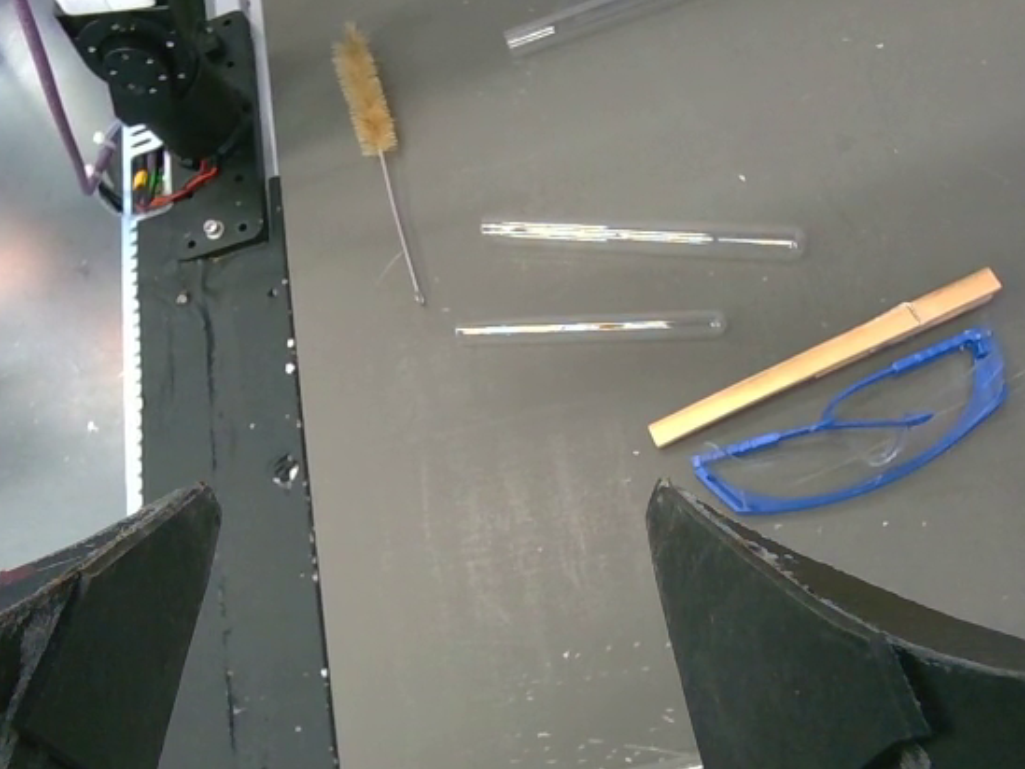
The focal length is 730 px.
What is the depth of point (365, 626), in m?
0.41
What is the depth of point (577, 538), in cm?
39.0
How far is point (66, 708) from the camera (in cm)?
9.0
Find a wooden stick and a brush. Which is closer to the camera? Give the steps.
Wooden stick: at (908, 320), depth ≈ 35.4 cm
Brush: at (357, 68), depth ≈ 49.0 cm
Compare the depths: 35.4 < 49.0
Closer to the camera: wooden stick
